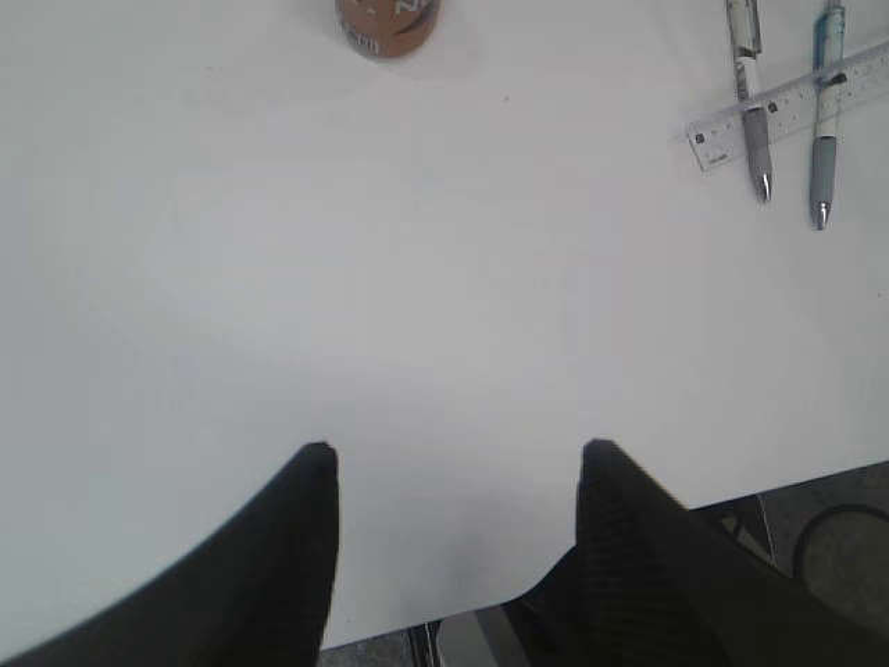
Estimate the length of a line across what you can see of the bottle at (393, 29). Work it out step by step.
True size ≈ 4.9 cm
Edge pixels: (343, 29), (432, 29)
Size in the image = 432 − 343 = 89 px
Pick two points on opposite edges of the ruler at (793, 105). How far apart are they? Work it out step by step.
True size ≈ 2.9 cm
Edge pixels: (785, 85), (804, 128)
Size in the image = √((804 − 785)² + (128 − 85)²) = 47 px
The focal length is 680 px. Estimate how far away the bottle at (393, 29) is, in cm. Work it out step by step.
Distance from the camera = focal length × true size / size in the image = 680 × 4.9 / 89 = 37.4 cm
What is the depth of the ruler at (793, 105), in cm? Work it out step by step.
Distance from the camera = focal length × true size / size in the image = 680 × 2.9 / 47 = 42.0 cm
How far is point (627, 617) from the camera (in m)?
0.094
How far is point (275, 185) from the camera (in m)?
0.384
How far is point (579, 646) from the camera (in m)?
0.689
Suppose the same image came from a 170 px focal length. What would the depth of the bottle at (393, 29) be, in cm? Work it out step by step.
Distance from the camera = focal length × true size / size in the image = 170 × 4.9 / 89 = 9.4 cm
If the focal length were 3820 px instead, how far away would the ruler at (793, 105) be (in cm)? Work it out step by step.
Distance from the camera = focal length × true size / size in the image = 3820 × 2.9 / 47 = 235.7 cm
